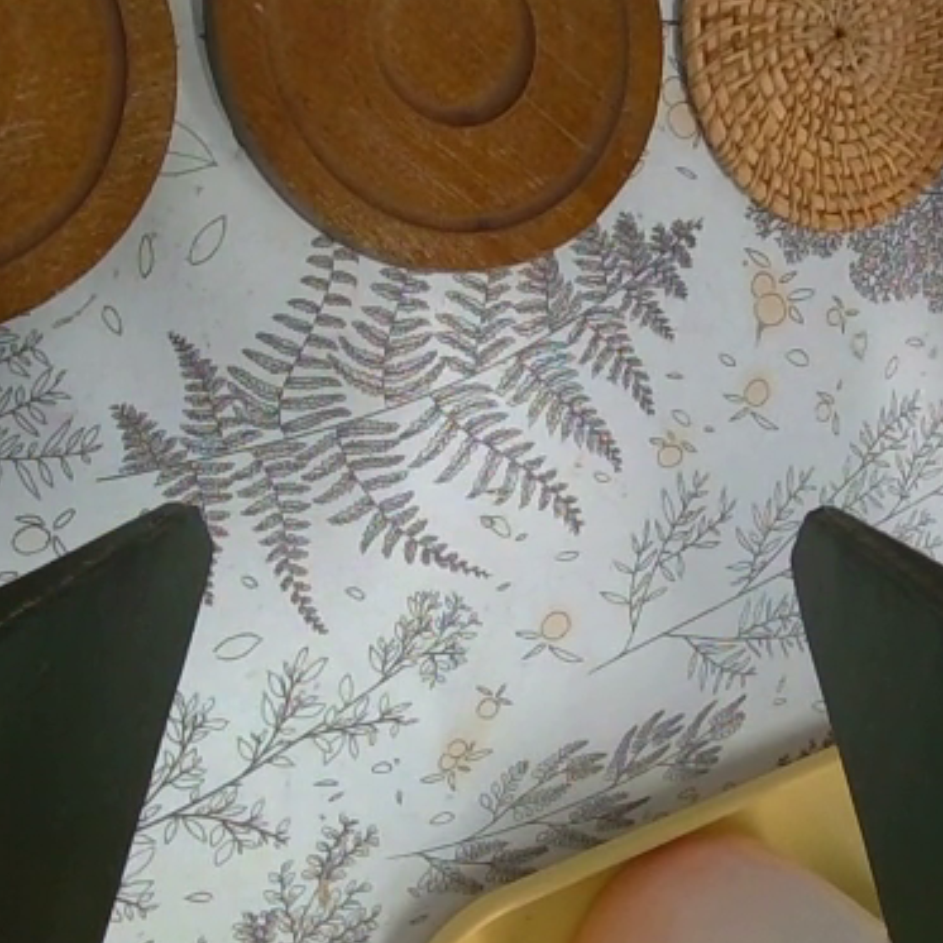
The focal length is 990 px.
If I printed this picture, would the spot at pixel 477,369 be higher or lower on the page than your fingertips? Higher
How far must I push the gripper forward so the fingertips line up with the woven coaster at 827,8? About 7.0 inches
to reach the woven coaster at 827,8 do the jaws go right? Yes
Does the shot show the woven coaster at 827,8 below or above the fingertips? Above
